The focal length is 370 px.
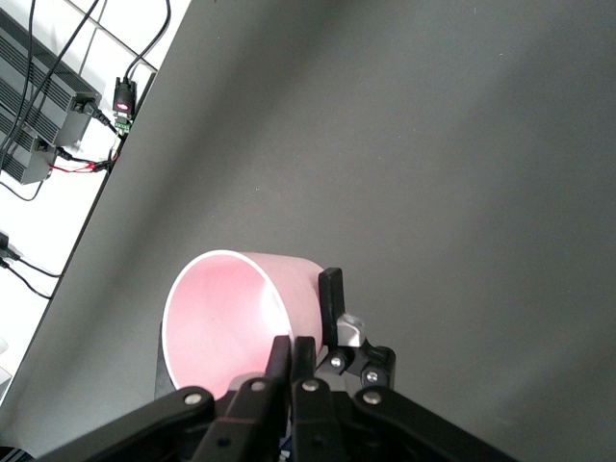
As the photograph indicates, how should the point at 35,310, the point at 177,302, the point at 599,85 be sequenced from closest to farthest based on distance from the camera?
1. the point at 177,302
2. the point at 599,85
3. the point at 35,310

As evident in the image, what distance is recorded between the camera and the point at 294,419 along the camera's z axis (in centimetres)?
9.7

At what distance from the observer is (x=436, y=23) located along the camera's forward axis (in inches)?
19.37

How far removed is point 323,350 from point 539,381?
55.7 cm

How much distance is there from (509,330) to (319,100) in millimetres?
480

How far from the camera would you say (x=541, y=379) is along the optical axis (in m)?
0.622

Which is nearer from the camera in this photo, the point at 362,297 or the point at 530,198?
the point at 530,198

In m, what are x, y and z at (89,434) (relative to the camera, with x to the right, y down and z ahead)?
(-0.057, 0.052, 0.096)

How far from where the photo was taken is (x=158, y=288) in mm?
748

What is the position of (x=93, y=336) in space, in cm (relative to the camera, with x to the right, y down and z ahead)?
(-49.1, 23.5, 83.6)

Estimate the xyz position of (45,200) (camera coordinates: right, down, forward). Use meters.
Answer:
(-0.532, -0.064, 0.740)

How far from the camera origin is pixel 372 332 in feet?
2.190

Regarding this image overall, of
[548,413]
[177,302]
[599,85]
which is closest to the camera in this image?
[177,302]

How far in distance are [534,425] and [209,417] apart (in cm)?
74.8

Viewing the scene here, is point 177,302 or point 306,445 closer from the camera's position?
point 306,445

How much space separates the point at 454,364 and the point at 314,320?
57.7cm

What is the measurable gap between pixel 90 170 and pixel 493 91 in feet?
2.263

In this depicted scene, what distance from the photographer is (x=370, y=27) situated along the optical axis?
20.16 inches

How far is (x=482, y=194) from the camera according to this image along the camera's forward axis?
54.9 cm

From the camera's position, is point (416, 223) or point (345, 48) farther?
point (416, 223)

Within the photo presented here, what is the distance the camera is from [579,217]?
1.733 feet

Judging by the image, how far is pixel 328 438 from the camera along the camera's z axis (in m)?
0.087

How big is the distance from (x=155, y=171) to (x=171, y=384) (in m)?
0.494
